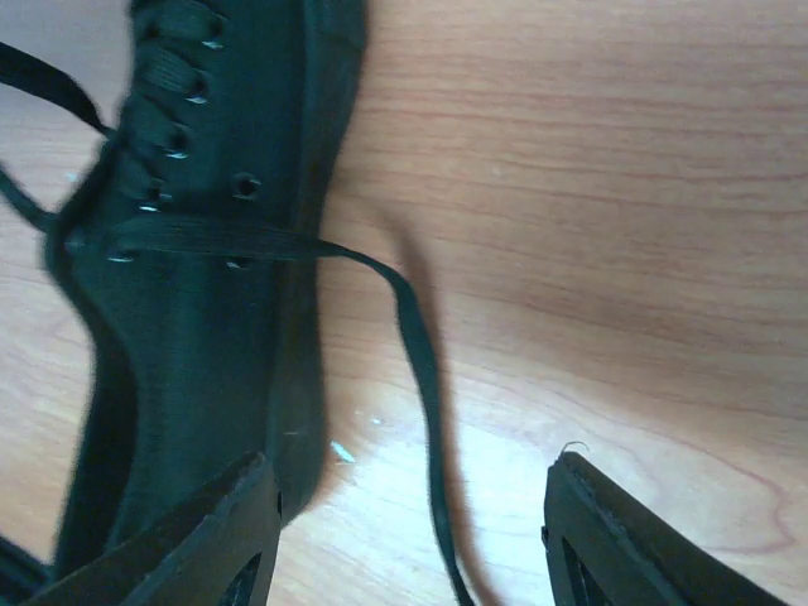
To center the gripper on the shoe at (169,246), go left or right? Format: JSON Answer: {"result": "left"}
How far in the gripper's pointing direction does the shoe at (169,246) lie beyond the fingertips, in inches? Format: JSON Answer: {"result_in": 2.1}
